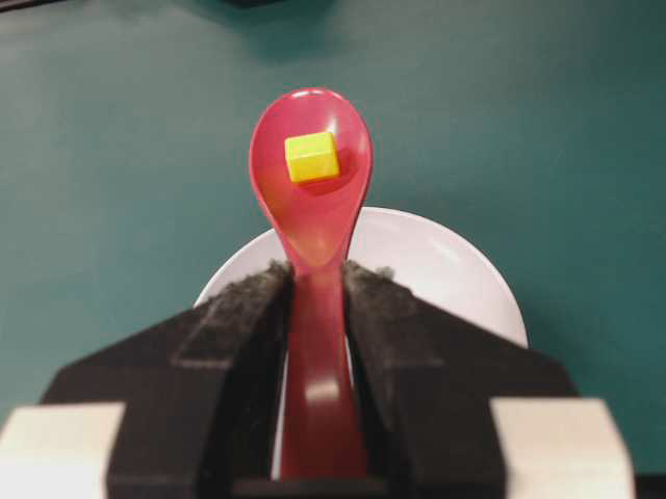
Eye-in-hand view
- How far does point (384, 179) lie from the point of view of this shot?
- 45.6 centimetres.
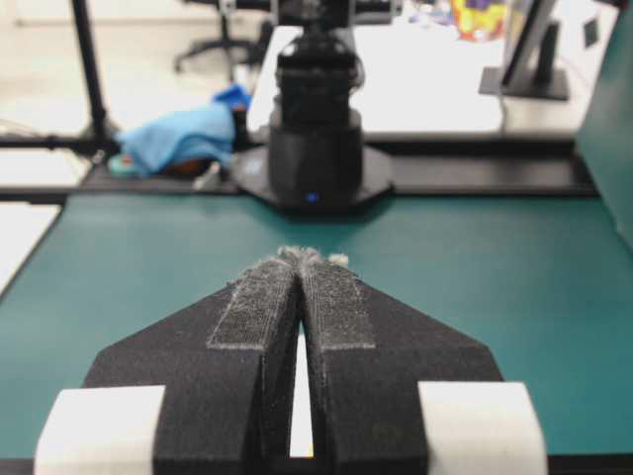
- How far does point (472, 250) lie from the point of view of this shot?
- 74.7 centimetres.
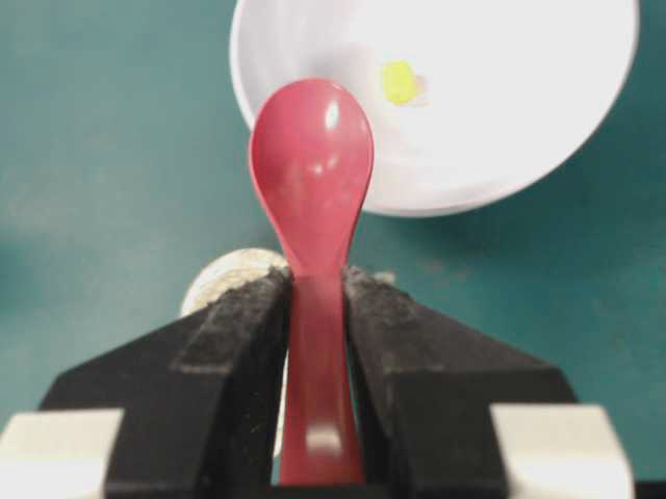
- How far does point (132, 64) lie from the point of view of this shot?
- 36.8 centimetres.
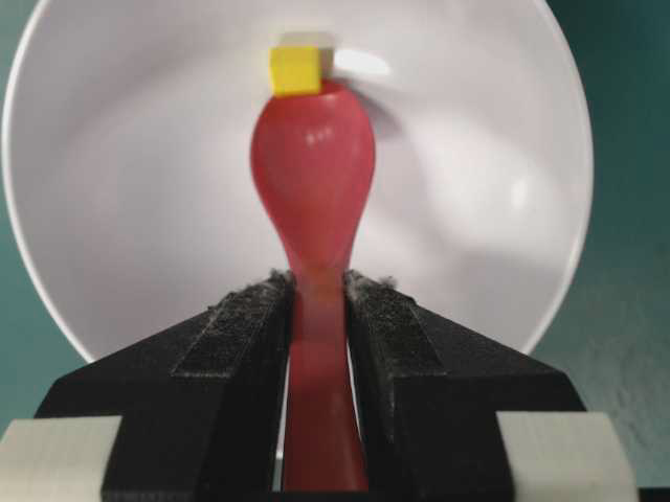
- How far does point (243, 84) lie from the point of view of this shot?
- 22.8 centimetres.
